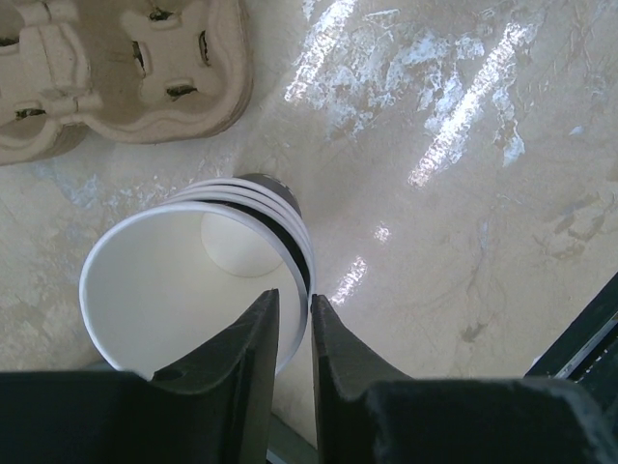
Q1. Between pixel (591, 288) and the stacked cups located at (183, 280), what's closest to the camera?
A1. The stacked cups located at (183, 280)

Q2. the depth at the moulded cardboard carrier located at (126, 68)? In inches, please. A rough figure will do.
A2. 9 in

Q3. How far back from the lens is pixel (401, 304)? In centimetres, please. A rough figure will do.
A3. 33 cm

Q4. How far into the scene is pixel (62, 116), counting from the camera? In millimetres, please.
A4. 220 mm

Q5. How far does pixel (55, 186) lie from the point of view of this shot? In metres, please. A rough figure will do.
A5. 0.30 m

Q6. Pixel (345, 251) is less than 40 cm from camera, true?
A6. Yes

